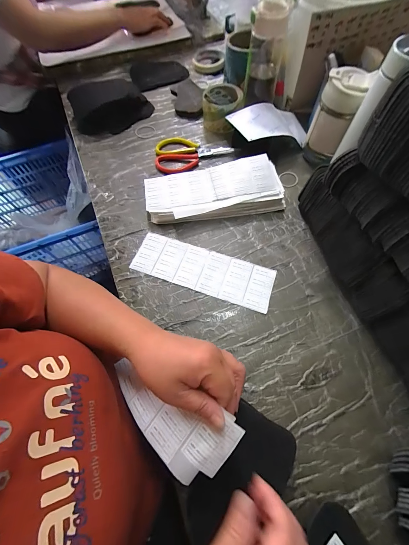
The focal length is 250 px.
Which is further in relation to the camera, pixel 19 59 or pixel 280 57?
pixel 19 59

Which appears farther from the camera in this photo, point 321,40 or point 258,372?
point 321,40

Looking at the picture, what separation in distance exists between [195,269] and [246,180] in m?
0.20

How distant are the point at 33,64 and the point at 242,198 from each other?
73.3 centimetres

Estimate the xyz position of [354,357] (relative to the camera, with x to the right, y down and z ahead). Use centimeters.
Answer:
(23.0, 13.0, 37.6)

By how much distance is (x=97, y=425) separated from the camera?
0.789 feet

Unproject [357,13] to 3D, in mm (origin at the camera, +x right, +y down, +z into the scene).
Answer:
(268, -454, 430)

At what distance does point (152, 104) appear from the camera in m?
0.64

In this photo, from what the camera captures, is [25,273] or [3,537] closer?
[3,537]

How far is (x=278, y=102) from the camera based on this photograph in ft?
1.95

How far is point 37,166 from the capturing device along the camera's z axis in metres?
0.86

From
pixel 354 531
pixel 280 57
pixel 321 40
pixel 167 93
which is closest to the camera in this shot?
pixel 354 531

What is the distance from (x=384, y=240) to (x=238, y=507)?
0.33 meters

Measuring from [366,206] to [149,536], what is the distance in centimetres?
53.9

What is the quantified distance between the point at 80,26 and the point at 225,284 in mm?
780

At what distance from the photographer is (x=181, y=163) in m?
0.55

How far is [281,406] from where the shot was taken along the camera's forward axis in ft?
1.15

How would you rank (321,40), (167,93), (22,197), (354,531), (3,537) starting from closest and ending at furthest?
(3,537), (354,531), (321,40), (167,93), (22,197)

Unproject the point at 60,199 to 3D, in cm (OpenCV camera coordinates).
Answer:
(-59.0, -30.0, 100.4)

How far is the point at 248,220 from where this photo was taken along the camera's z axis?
1.603 feet

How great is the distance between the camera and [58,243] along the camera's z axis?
2.379 ft

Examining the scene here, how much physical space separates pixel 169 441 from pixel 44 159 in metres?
0.98

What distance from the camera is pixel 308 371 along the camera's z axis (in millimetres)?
369
